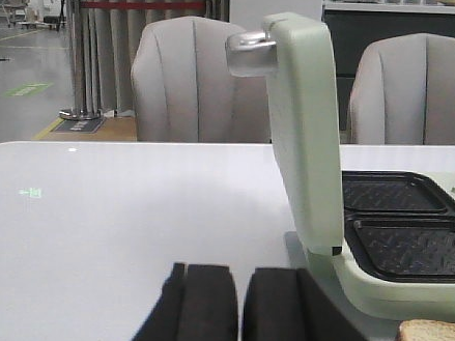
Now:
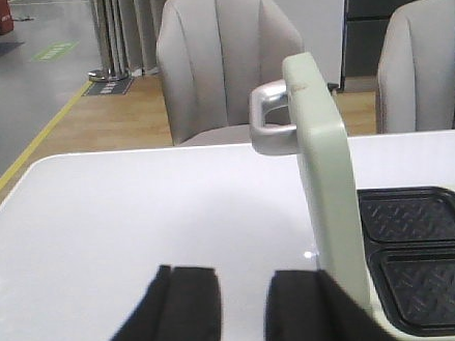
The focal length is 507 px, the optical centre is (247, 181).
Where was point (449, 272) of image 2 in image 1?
[423, 237]
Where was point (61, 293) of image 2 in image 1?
[4, 255]
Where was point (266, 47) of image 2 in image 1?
[242, 78]
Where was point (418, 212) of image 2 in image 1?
[391, 192]
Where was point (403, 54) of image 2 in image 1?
[375, 85]
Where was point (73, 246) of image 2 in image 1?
[23, 216]
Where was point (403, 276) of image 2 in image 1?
[377, 238]
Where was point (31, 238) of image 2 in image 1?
out of view
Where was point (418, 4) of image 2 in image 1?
[389, 41]
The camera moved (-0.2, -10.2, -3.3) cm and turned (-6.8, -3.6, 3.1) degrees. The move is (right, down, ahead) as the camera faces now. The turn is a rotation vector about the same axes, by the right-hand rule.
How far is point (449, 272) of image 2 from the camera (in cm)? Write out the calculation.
Same point in image 1: (423, 237)
Lens distortion: small
With the camera's turn undone = (423, 237) rotated by (6.8, 3.6, -3.1) degrees = (460, 167)
Disparity in y = 167 - 272 = -105 px
Pixels from centre = 167 - 181 = -14 px
Depth = (focal length * move down - pixels from centre * move ahead) / disparity = (507 * (-10.2) - (-14) * (-3.3)) / (-105) = (-5171.4 - 46.2) / (-105) = -5217.6 / (-105) = 49.7 cm
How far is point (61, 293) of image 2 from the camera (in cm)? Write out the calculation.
Same point in image 1: (4, 255)
Lens distortion: small
With the camera's turn undone = (4, 255) rotated by (6.8, 3.6, -3.1) degrees = (47, 205)
Disparity in y = 205 - 293 = -88 px
Pixels from centre = 205 - 181 = 24 px
Depth = (focal length * move down - pixels from centre * move ahead) / disparity = (507 * (-10.2) - 24 * (-3.3)) / (-88) = (-5171.4 - (-79.2)) / (-88) = -5092.2 / (-88) = 57.9 cm
